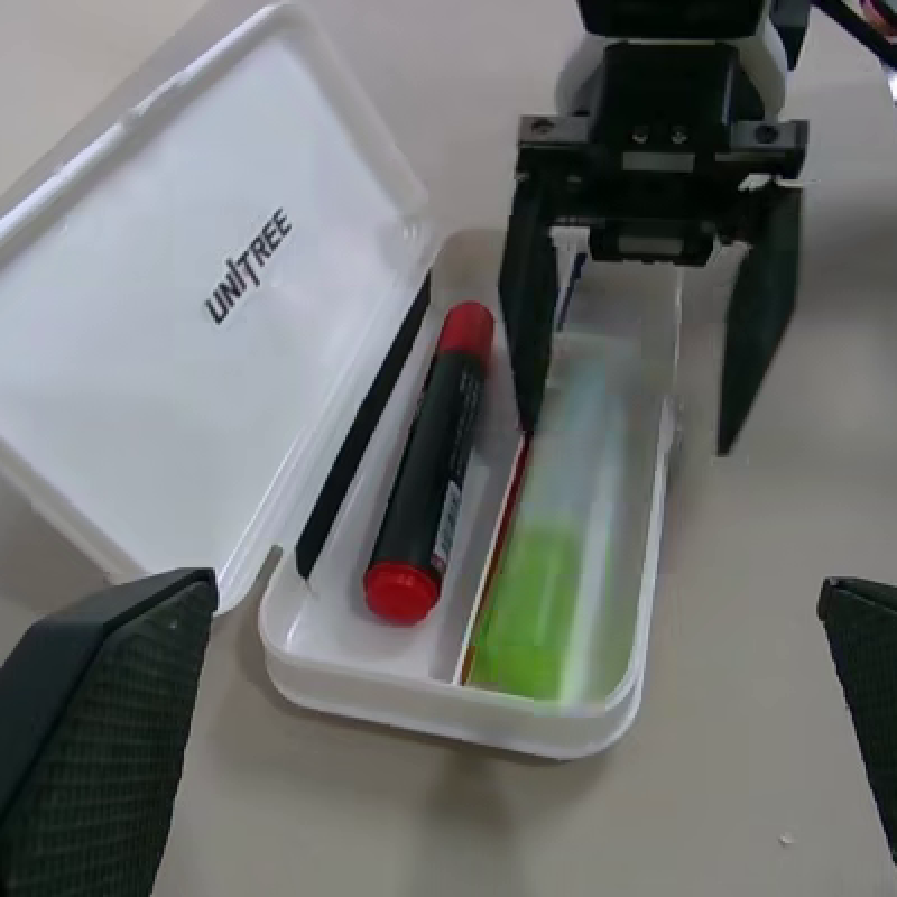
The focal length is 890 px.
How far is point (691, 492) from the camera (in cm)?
24.8
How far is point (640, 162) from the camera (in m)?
0.23
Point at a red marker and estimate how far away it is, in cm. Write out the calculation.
Position in the image: (431, 460)
Edges: (403, 454), (463, 473)
Size in pixels = sqrt((463 - 403)**2 + (473 - 454)**2) = 63 px
True size ~ 1.7 cm
Depth = focal length * true size / size in pixels = 890 * 1.7 / 63 = 24.0 cm
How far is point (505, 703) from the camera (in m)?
0.19
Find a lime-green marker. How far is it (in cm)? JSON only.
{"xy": [559, 559], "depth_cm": 22.7}
